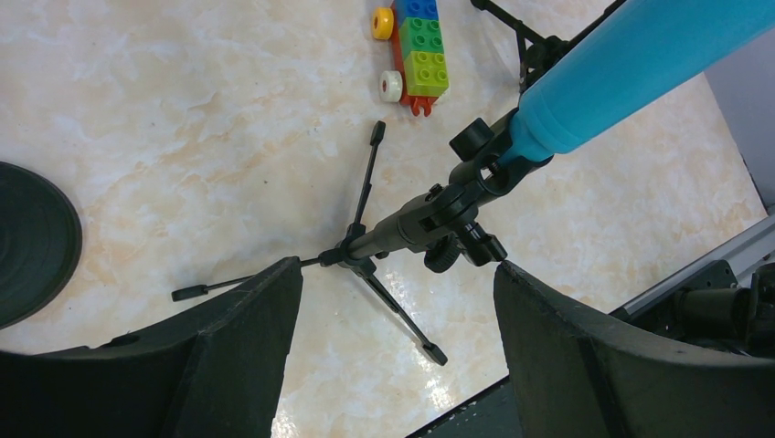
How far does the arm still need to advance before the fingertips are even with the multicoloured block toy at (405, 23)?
26.6 cm
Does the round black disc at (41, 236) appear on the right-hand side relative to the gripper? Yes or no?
No
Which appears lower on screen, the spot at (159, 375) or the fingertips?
The spot at (159, 375)
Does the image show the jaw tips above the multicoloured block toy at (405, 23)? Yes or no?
No
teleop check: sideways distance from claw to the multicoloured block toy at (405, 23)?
Right by 0.9 cm
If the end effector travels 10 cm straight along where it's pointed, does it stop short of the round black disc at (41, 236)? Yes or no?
No
